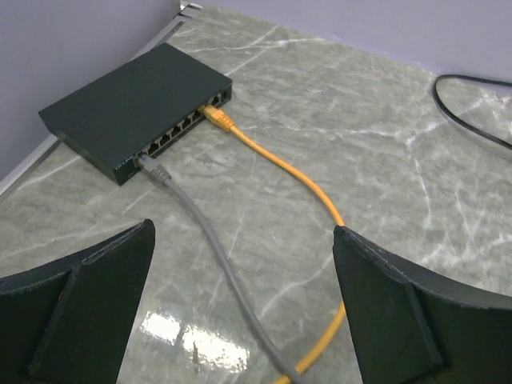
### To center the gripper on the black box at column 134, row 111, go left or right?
left

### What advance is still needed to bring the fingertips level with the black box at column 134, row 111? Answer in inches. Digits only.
6

